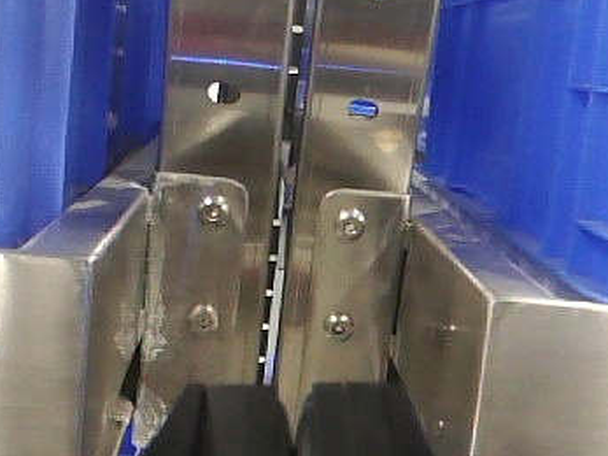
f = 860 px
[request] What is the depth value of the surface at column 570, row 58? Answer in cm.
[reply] 33.3 cm
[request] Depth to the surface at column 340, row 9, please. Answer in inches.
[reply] 13.2 in
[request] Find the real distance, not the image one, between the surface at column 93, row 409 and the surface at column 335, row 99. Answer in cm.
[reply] 15.9 cm
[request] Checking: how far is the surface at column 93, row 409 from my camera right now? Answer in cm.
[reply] 25.0 cm
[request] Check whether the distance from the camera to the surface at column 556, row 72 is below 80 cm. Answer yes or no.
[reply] Yes
